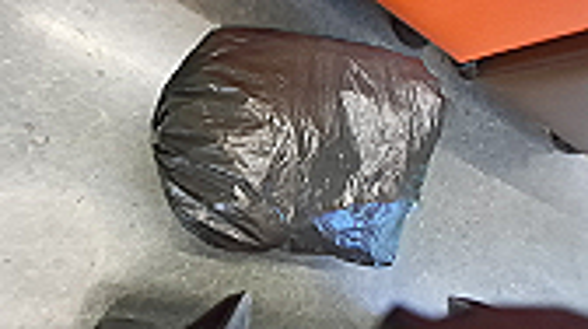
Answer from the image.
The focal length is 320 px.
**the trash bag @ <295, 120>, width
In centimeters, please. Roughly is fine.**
30 cm.

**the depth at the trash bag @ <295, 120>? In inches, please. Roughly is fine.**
13 in.

